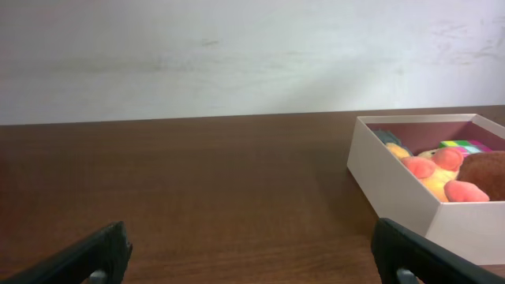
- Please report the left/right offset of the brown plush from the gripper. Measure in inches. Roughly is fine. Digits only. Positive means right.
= 10
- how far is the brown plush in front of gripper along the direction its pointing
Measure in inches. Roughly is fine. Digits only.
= 7
